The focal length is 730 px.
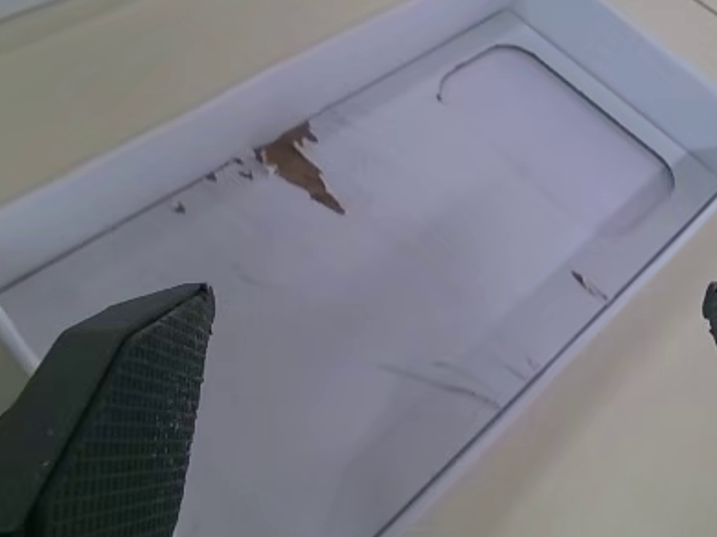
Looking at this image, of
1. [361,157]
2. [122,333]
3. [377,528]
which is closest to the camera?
[122,333]

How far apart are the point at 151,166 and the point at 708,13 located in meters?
0.244

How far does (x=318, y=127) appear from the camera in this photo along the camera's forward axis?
0.222m

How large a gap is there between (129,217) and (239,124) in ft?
0.130

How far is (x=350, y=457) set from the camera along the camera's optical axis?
0.165 metres

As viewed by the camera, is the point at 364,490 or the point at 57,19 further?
the point at 57,19

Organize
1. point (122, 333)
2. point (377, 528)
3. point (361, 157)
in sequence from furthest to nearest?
point (361, 157)
point (377, 528)
point (122, 333)

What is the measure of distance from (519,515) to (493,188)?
10.1 cm

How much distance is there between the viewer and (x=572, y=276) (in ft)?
0.680

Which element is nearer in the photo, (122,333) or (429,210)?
(122,333)

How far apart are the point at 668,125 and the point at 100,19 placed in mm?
191

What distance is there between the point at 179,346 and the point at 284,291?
3.85 inches

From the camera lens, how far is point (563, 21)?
0.256 m

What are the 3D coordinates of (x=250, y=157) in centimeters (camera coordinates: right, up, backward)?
(-3.1, 3.2, -21.1)

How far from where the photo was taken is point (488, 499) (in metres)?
0.163

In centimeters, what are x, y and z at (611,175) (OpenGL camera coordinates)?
(8.4, 3.1, -23.5)

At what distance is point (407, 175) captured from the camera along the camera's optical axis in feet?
0.714

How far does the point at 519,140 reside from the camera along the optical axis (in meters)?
0.236

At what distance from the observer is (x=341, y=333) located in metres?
0.183

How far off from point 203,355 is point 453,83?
17.1 centimetres

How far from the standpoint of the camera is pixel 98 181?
0.178 m

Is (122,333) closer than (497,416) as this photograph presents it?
Yes

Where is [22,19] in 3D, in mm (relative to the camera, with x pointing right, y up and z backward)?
(-102, 76, -223)
